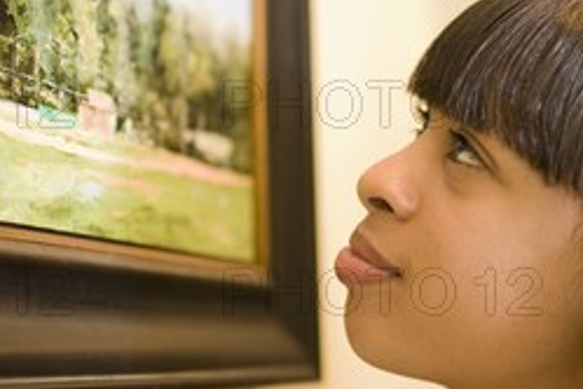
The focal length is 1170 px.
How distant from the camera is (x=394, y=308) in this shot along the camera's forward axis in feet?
3.51

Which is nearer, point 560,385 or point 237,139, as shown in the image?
point 560,385

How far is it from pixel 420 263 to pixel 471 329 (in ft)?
0.25

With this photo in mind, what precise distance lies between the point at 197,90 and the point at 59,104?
238 mm

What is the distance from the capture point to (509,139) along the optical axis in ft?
3.34

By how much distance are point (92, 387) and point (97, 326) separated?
54 mm

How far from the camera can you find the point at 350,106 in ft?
5.36

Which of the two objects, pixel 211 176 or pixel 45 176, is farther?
pixel 211 176

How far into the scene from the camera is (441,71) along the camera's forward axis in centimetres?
108

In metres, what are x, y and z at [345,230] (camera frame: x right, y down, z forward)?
(0.07, 0.05, 1.60)

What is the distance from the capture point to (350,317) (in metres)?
1.11

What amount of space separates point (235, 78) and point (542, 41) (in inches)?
15.4

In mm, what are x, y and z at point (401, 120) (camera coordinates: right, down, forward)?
(171, -115, 1826)

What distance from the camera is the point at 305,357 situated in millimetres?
1313

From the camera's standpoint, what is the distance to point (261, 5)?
1.34 m

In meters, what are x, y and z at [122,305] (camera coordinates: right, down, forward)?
(-0.14, 0.09, 1.04)

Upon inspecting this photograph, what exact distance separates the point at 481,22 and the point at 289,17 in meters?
0.37

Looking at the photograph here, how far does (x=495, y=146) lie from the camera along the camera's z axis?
3.37 ft

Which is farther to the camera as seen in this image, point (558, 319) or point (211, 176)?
point (211, 176)

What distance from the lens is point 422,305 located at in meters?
1.05

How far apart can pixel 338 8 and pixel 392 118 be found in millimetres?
246
